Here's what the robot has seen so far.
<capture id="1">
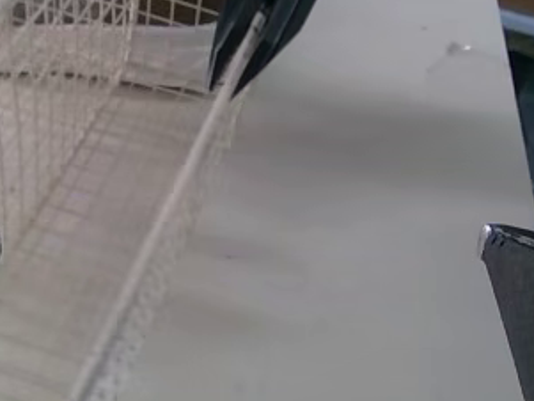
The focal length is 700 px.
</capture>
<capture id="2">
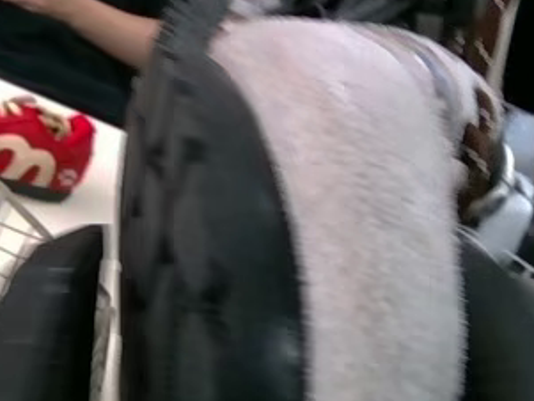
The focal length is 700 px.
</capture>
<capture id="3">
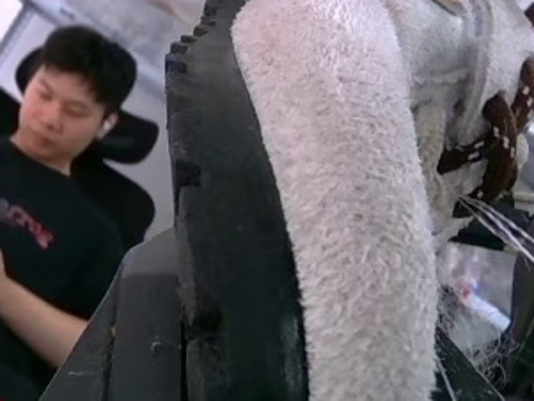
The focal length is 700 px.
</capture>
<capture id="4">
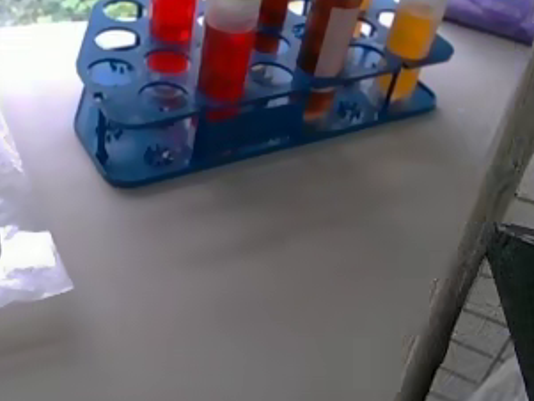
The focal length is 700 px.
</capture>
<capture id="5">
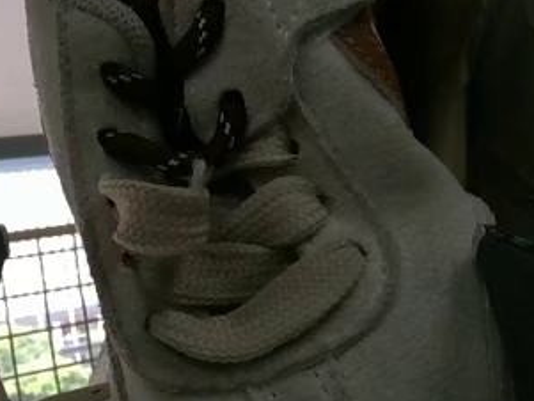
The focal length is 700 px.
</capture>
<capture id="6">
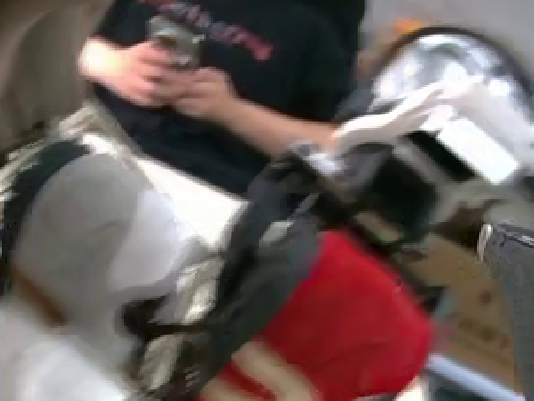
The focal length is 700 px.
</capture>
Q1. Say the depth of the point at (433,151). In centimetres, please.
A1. 27.4 centimeters.

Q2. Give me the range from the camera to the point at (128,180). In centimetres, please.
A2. 23.1 centimeters.

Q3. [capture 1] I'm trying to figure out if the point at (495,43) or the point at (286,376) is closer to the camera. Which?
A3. The point at (286,376).

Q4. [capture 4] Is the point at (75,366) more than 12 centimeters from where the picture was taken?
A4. Yes.

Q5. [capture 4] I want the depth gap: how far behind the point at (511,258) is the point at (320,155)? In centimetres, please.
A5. 33.8 centimeters.

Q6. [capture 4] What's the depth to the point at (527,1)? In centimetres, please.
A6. 58.3 centimeters.

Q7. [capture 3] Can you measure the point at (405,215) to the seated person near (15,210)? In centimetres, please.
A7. 112.4 centimeters.

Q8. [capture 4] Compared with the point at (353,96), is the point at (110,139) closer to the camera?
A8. Yes.

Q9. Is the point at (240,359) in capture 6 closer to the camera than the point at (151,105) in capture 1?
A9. Yes.

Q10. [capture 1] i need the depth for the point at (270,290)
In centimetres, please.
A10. 32.0 centimeters.

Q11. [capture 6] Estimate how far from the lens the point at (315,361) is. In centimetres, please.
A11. 24.7 centimeters.

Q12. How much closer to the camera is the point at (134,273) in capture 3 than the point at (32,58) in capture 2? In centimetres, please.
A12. 89.1 centimeters.

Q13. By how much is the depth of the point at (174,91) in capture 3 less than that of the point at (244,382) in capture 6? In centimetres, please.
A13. 17.4 centimeters.

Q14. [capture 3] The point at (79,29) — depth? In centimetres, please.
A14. 119.4 centimeters.

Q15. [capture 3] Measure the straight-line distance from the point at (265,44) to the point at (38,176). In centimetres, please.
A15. 115.2 centimeters.

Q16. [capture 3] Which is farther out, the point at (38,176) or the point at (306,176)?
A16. The point at (38,176).

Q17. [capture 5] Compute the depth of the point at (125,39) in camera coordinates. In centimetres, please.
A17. 10.9 centimeters.

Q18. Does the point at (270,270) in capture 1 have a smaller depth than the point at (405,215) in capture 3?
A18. No.

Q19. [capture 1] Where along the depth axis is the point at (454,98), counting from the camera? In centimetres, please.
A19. 45.6 centimeters.

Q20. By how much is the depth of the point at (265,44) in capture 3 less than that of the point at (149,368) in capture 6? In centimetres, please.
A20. 15.8 centimeters.

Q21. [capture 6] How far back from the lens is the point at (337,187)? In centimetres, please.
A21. 29.5 centimeters.

